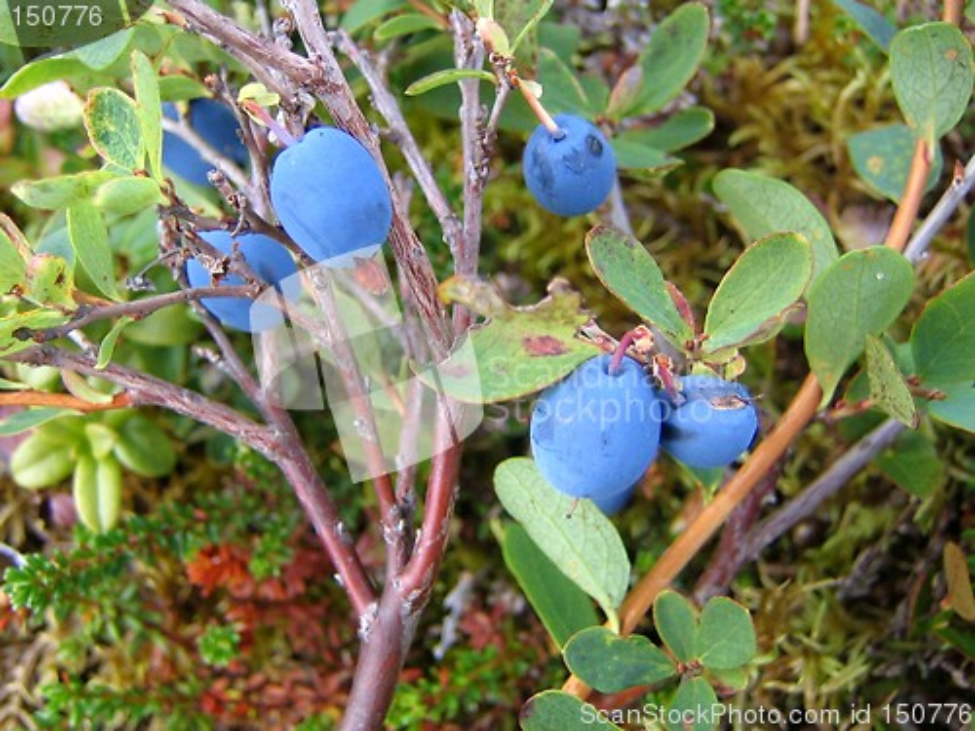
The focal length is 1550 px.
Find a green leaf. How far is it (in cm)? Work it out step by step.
Location: (511, 344)
Edges: (422, 375), (587, 320)
Span in the image = √((587 - 422)² + (375 - 320)²) = 174 px
Physical span ≈ 1.2 cm
Depth = focal length · physical span / span in the image = 1550 · 1.2 / 174 = 10.7 cm
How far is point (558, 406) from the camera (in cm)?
10.6
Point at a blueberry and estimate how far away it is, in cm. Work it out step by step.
Location: (597, 429)
Edges: (556, 488), (638, 363)
Span in the image = √((638 - 556)² + (488 - 363)²) = 149 px
Physical span ≈ 1.0 cm
Depth = focal length · physical span / span in the image = 1550 · 1.0 / 149 = 10.4 cm
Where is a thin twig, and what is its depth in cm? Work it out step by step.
Location: (404, 137)
Edges: (342, 30), (459, 240)
Span in the image = √((459 - 342)² + (240 - 30)²) = 240 px
Physical span ≈ 2.0 cm
Depth = focal length · physical span / span in the image = 1550 · 2.0 / 240 = 12.9 cm
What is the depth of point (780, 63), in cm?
17.5
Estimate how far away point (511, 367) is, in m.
0.105
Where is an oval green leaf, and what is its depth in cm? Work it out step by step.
Location: (566, 533)
Edges: (502, 462), (624, 595)
Span in the image = √((624 - 502)² + (595 - 462)²) = 180 px
Physical span ≈ 1.4 cm
Depth = focal length · physical span / span in the image = 1550 · 1.4 / 180 = 12.1 cm
